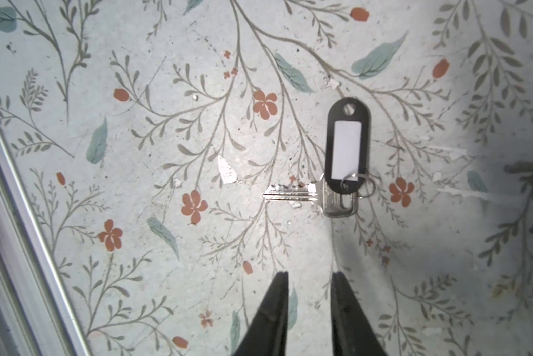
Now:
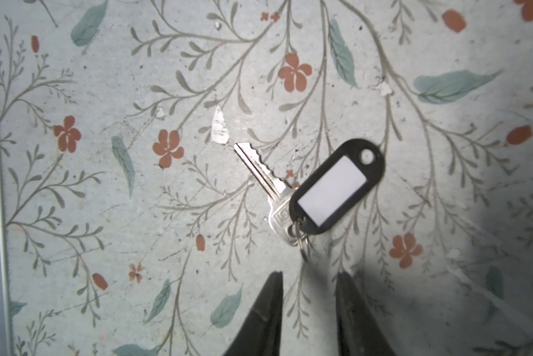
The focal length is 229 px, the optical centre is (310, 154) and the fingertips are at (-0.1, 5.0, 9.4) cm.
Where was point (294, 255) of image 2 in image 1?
[323, 238]
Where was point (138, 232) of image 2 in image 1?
[195, 284]
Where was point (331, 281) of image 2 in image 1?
[358, 245]
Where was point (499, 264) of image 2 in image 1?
[473, 167]
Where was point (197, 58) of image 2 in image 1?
[189, 128]
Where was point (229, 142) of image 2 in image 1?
[238, 178]
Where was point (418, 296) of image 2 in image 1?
[427, 222]
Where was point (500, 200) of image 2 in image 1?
[450, 120]
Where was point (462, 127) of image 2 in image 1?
[399, 83]
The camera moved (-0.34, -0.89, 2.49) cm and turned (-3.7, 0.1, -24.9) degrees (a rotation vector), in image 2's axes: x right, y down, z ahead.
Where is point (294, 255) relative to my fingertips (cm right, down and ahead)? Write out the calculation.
Match in image 1: (323, 238)
Lens distortion: small
With the camera's turn undone = (323, 238) rotated by (3.7, -0.1, 24.9) degrees = (290, 220)
Disparity in y = 220 - 255 = -35 px
Pixels from centre = 220 - 154 = 66 px
Depth = (focal length * move down - pixels from centre * move ahead) / disparity = (229 * (-0.89) - 66 * 2.49) / (-35) = (-203.81 - 164.34) / (-35) = -368.15 / (-35) = 10.5 cm
Right of the camera ≈ -0.7 cm
Down from the camera ≈ 4.3 cm
From the fingertips = (right, down, depth) - fingertips = (-0.7, 4.3, 10.5) - (-0.1, 5.0, 9.4) = (-0.6, -0.7, 1.1) cm
Is that point where the fingertips would close? maybe
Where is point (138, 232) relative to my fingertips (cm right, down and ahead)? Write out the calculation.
Match in image 1: (195, 284)
Lens distortion: small, but non-square pixels can throw off triangulation
Depth by eye ≈ 12.5 cm
Right of the camera ≈ -9.4 cm
Down from the camera ≈ 4.0 cm
From the fingertips = (right, down, depth) - fingertips = (-9.4, 4.0, 12.5) - (-0.1, 5.0, 9.4) = (-9.3, -1.0, 3.1) cm
Is that point where the fingertips would close? no
